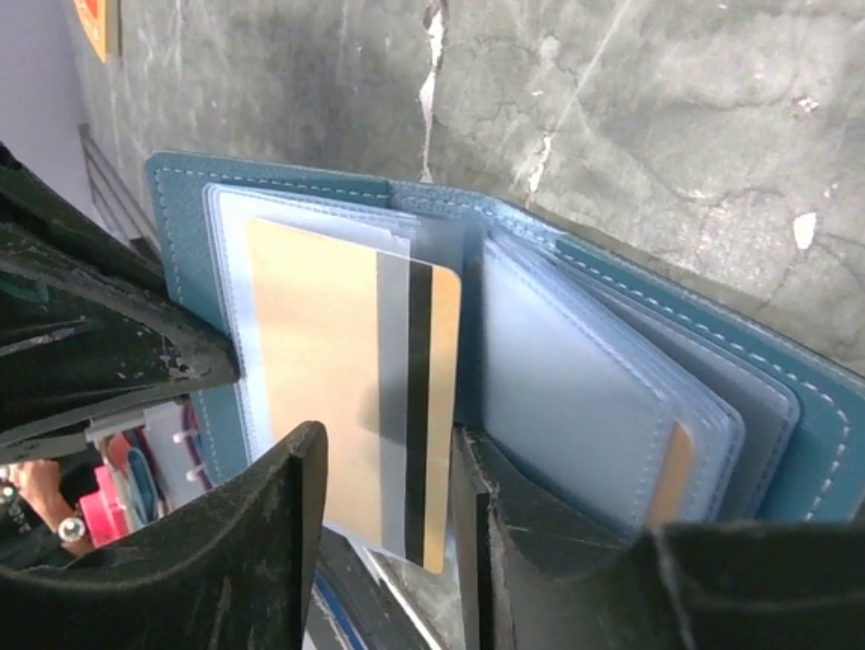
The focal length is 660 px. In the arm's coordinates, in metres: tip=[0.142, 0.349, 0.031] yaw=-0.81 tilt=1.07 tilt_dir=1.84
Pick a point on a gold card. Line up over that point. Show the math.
Gold card: pixel (356, 305)
Spot straight below the gripper: (390, 440)
Error right in the image ≈ -0.007 m
Error up in the image ≈ 0.032 m
Image right, in the arm's axes = (cos(yaw), sin(yaw)) = (cos(-0.81), sin(-0.81)) = (0.689, -0.724)
Image up, in the arm's axes = (-sin(yaw), cos(yaw)) = (0.724, 0.689)
Move = error right × image right + error up × image up = -0.007 × (0.689, -0.724) + 0.032 × (0.724, 0.689) = (0.018, 0.027) m
Target = tip + move = (0.142, 0.349) + (0.018, 0.027) = (0.160, 0.376) m
Distance to move = √(0.018² + 0.027²) = 0.032 m
Lined up already (within 0.02 m)? 0.032 ≥ 0.02, so no
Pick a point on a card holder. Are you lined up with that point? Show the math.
Card holder: pixel (813, 413)
Spot straight below the gripper: (390, 440)
Error right in the image ≈ 0.075 m
Error up in the image ≈ 0.039 m
Image right, in the arm's axes = (cos(yaw), sin(yaw)) = (cos(-0.81), sin(-0.81)) = (0.689, -0.724)
Image up, in the arm's axes = (-sin(yaw), cos(yaw)) = (0.724, 0.689)
Move = error right × image right + error up × image up = 0.075 × (0.689, -0.724) + 0.039 × (0.724, 0.689) = (0.080, -0.027) m
Target = tip + move = (0.142, 0.349) + (0.080, -0.027) = (0.222, 0.322) m
Distance to move = √(0.080² + (-0.027)²) = 0.084 m
Lined up (within 0.02 m)? 0.084 ≥ 0.02, so no
